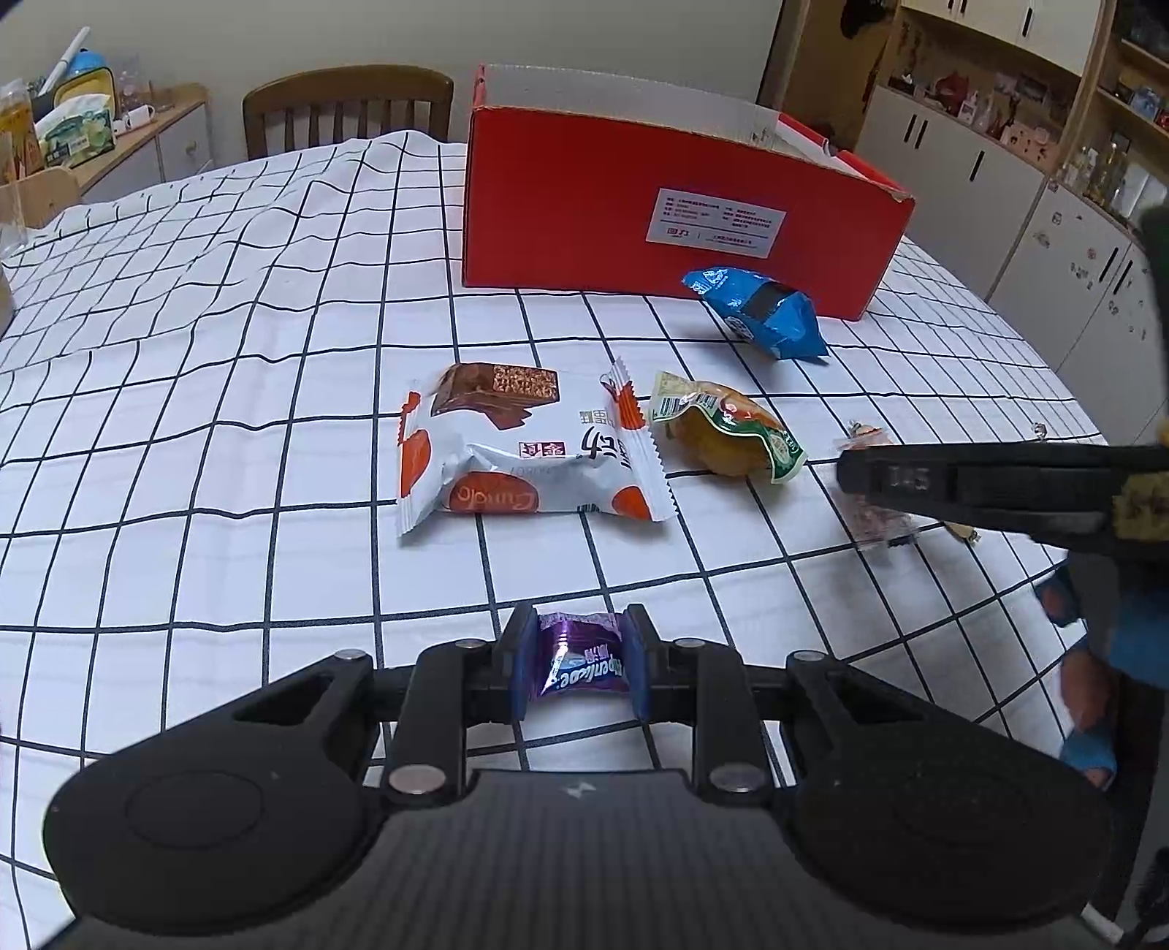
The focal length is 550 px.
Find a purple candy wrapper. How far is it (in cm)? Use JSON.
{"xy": [578, 651], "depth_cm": 13.6}
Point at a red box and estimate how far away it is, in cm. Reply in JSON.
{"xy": [578, 163], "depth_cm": 23.4}
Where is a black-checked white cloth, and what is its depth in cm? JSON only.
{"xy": [212, 348], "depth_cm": 22.7}
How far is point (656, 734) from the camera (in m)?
0.148
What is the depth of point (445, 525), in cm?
18.5
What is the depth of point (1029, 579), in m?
0.209
